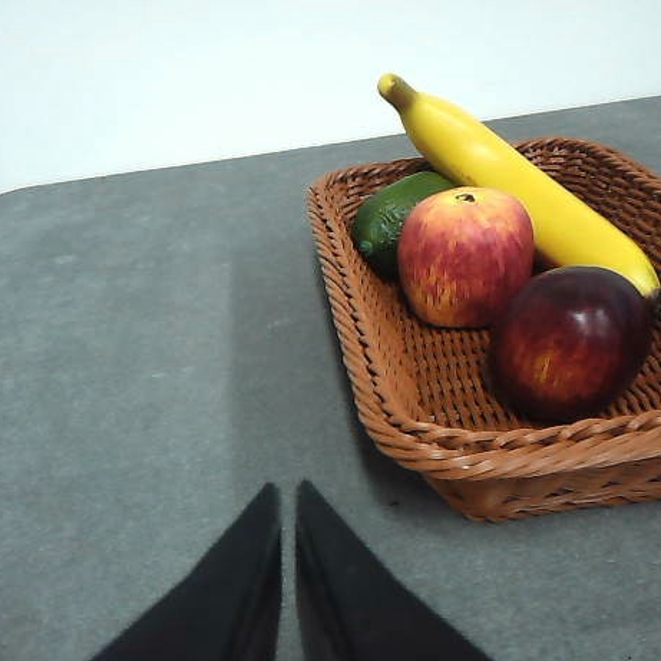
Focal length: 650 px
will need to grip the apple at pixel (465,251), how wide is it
Somewhere near 2.6 inches.
